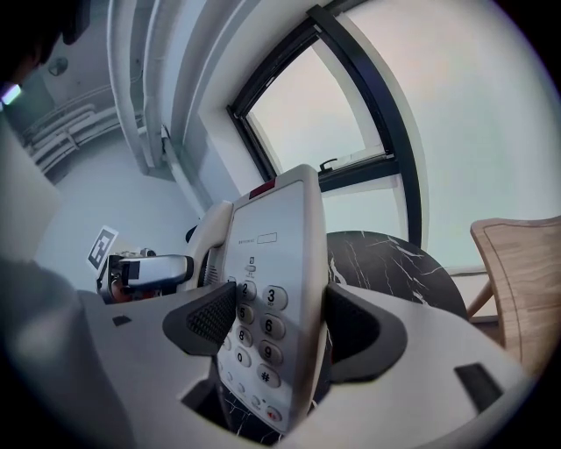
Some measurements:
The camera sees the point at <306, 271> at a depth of 7 centimetres.
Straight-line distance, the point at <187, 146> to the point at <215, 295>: 173 centimetres.
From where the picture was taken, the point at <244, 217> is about 11 centimetres away.
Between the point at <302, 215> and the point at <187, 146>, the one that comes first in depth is the point at <302, 215>.
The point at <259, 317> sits 8 centimetres from the camera.
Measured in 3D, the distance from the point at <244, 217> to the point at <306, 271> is 7 centimetres.
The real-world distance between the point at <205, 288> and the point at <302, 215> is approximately 8 centimetres.
